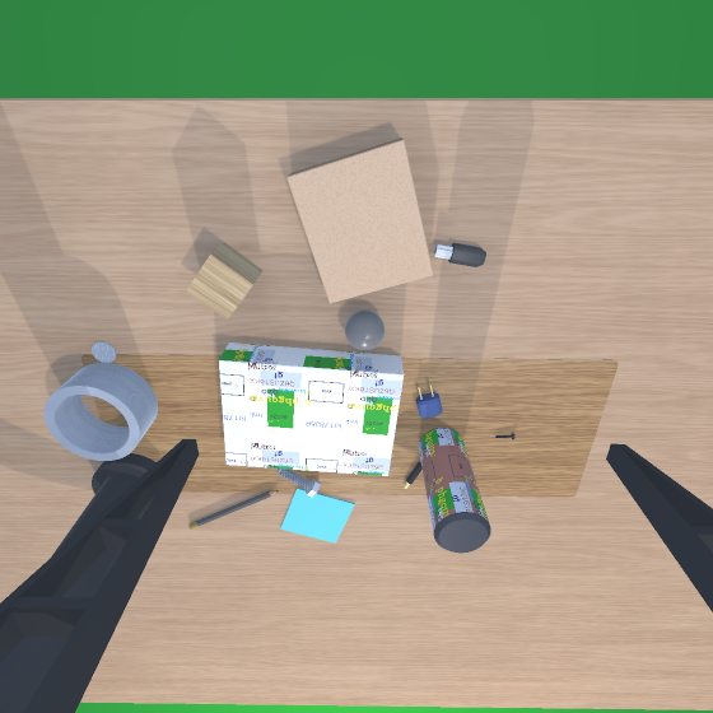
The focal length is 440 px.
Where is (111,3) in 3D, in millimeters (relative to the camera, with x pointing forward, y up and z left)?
(827, 658, 456)

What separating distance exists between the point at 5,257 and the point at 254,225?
24.6 cm

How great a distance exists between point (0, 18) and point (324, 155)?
91.7 centimetres

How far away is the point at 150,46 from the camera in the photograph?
85.8 centimetres

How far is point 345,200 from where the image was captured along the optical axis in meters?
0.369

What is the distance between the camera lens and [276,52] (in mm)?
861

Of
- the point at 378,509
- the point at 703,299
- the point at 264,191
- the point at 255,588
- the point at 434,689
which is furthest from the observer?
the point at 434,689

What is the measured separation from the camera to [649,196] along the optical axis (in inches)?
15.63

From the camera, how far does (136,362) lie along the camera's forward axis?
482 mm

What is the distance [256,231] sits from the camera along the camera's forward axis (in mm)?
415

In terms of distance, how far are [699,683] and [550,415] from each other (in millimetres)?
675

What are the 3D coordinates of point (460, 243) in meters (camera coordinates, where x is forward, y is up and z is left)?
(0.413, 0.105, -0.096)

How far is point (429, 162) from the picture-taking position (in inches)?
15.18

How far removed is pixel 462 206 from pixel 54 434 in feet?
1.555

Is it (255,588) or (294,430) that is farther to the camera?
(255,588)

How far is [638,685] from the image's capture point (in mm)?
777

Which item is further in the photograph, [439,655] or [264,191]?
[439,655]
